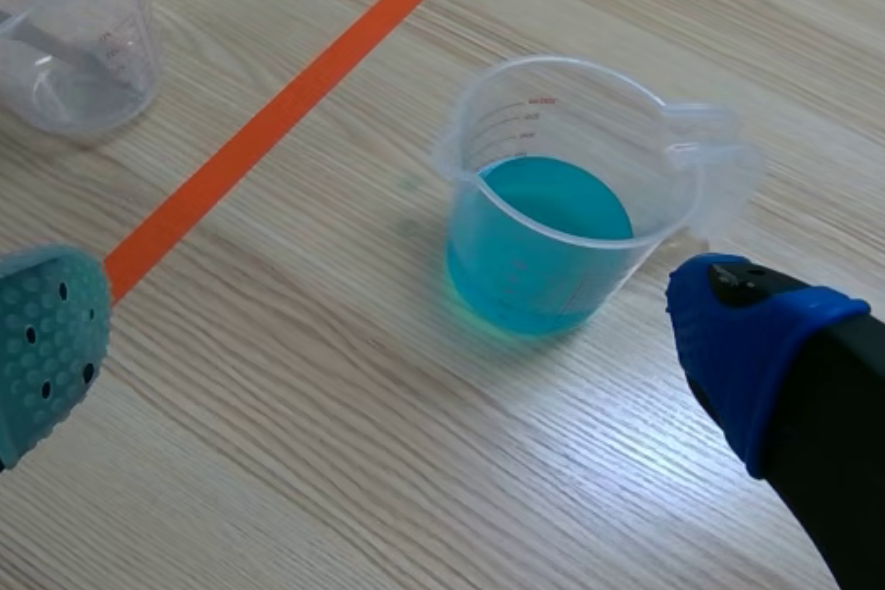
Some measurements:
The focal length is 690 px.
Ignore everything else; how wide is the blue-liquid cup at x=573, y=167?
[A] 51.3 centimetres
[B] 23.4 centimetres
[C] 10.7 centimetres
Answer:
C
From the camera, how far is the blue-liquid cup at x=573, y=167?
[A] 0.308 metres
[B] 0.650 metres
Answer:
A
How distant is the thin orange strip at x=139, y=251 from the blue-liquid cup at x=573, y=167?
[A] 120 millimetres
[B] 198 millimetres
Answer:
B
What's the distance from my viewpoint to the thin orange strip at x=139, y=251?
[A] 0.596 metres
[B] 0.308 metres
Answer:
B
